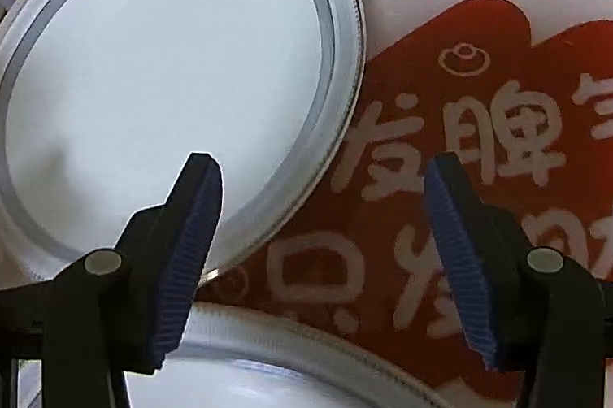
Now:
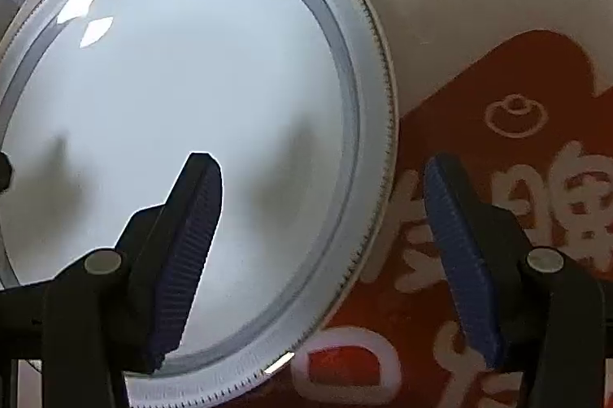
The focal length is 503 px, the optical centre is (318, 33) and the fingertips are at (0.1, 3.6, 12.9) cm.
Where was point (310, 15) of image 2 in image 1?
out of view
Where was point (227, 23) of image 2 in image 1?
out of view
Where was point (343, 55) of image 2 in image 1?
[326, 12]
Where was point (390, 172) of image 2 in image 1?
[354, 101]
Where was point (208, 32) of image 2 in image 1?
out of view
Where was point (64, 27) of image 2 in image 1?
out of view
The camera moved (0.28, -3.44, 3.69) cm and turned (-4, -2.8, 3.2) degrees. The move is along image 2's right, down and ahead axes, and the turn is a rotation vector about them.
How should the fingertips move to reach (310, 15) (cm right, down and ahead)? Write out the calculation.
Same point in image 1: out of view, so can't triangulate
Estimated depth ≈ 17.9 cm
Right of the camera = (x − centre x) × depth ÷ focal length = (310 − 318) × 17.9 ÷ 503 = -0.3 cm
Down from the camera = (y − centre y) × depth ÷ focal length = (15 − 33) × 17.9 ÷ 503 = -0.6 cm
From the fingertips = (right, down, depth) − fingertips = (-0.3, -0.6, 17.9) − (0.1, 3.6, 12.9) = (-0.4, -4.2, 5.0) cm
If I closed now, would that point be between the fingertips? no
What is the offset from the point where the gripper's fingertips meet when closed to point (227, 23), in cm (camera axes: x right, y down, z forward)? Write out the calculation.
Same point in image 1: out of view, so can't triangulate
Estimated depth ≈ 20.1 cm
Right of the camera = (x − centre x) × depth ÷ focal length = (227 − 318) × 20.1 ÷ 503 = -3.6 cm
Down from the camera = (y − centre y) × depth ÷ focal length = (23 − 33) × 20.1 ÷ 503 = -0.4 cm
From the fingertips = (right, down, depth) − fingertips = (-3.6, -0.4, 20.1) − (0.1, 3.6, 12.9) = (-3.7, -4.0, 7.2) cm
If I closed now, would that point be between the fingertips? no
